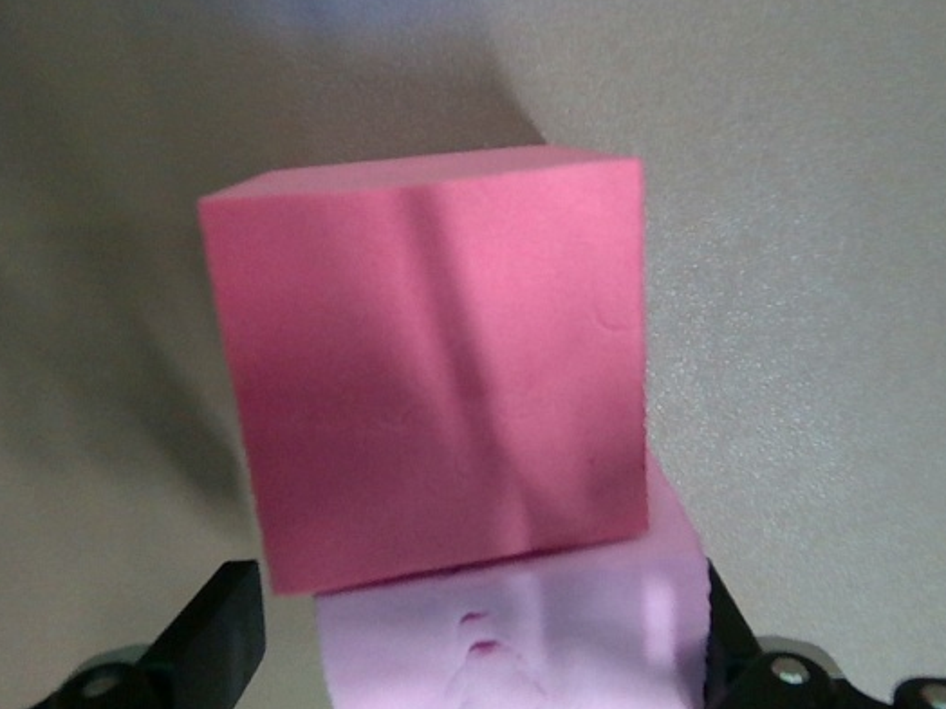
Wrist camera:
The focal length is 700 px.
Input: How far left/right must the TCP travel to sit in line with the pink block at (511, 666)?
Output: 0.010 m to the right
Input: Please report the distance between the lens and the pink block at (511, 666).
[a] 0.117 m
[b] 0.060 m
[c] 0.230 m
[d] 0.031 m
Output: a
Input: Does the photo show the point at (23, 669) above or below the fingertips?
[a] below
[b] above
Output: a
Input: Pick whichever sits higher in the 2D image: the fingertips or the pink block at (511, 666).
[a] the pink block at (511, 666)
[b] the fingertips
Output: b
